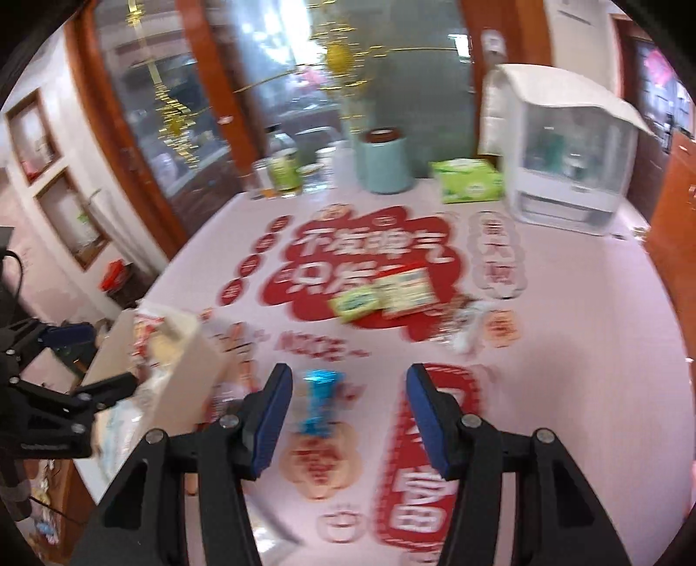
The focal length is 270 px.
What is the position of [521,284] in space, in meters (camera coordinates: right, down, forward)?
(0.254, -0.023, 0.333)

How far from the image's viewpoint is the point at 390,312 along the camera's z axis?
338mm

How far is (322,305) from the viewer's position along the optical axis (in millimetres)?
388

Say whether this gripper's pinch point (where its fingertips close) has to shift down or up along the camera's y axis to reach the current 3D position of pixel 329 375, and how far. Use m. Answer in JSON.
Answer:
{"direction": "down", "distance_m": 0.049}

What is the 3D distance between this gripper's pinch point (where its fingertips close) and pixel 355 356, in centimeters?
19.6

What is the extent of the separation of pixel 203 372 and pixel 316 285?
215 millimetres

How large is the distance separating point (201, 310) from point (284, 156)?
40.8cm

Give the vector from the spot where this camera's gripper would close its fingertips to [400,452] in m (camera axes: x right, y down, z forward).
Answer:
(0.052, 0.119, 0.108)

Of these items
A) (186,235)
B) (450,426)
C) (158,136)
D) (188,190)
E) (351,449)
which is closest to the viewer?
(450,426)

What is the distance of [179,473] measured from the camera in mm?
62

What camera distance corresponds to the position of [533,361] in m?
0.26

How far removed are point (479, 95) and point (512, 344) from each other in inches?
20.34

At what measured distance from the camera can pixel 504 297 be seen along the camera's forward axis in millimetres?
326

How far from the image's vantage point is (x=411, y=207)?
1.674 ft

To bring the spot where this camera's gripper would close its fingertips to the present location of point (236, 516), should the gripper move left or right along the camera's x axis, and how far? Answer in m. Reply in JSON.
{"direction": "left", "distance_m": 0.027}

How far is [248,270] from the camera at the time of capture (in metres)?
0.48

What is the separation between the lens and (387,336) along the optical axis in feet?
1.09

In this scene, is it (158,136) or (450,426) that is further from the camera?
(158,136)

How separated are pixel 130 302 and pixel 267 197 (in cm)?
112.9

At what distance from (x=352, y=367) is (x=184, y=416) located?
228 mm

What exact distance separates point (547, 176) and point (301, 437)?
526 millimetres

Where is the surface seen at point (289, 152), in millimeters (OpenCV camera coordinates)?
(-147, -364, 575)

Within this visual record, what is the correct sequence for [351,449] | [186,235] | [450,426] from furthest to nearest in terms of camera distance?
[186,235] > [351,449] > [450,426]

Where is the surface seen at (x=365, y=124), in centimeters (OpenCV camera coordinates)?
(4.0, -42.9, 55.1)

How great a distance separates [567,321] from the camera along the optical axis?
10.83 inches

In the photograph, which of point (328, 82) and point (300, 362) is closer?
point (300, 362)

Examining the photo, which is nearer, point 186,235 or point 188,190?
point 188,190
